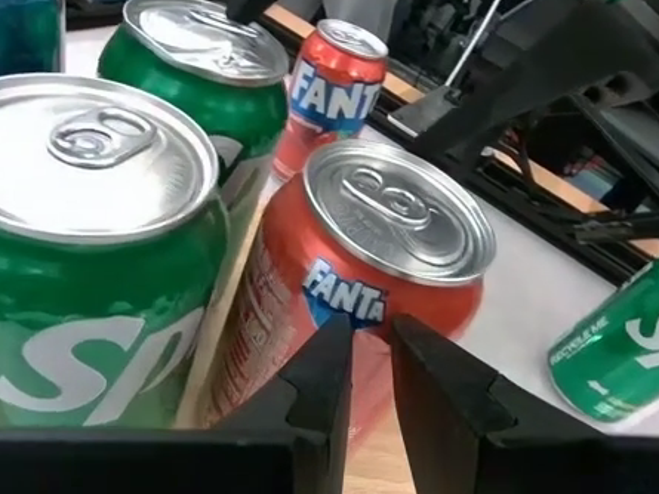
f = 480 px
What is the distance between the camera and the spot at (316, 222)?
approx. 0.109 m
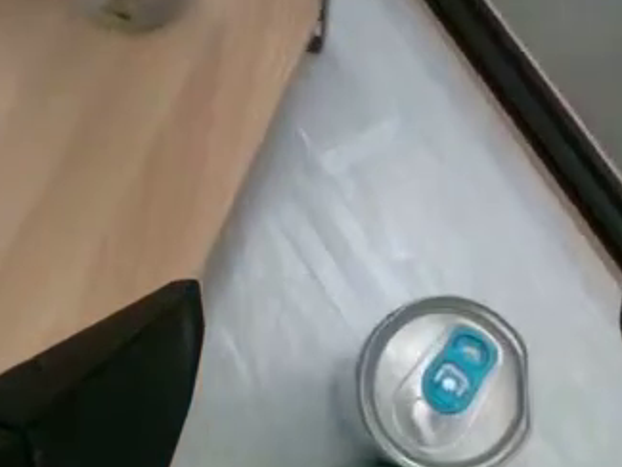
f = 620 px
What is the distance between the camera and the spot at (90, 75)?
approx. 0.288 m
